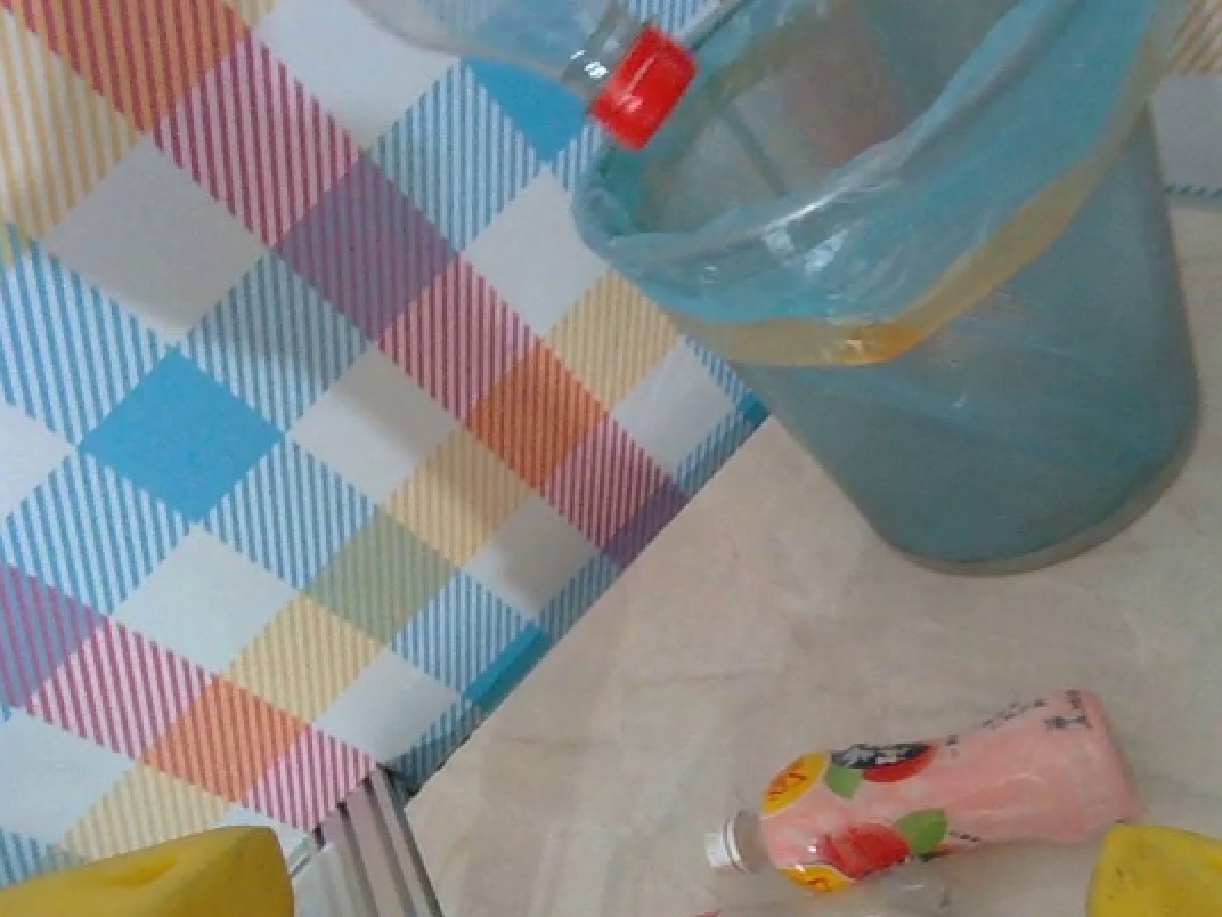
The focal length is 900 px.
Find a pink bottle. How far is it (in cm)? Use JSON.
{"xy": [1038, 774], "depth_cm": 38.7}
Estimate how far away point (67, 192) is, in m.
0.506
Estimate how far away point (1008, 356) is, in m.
0.387
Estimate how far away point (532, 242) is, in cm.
64.7
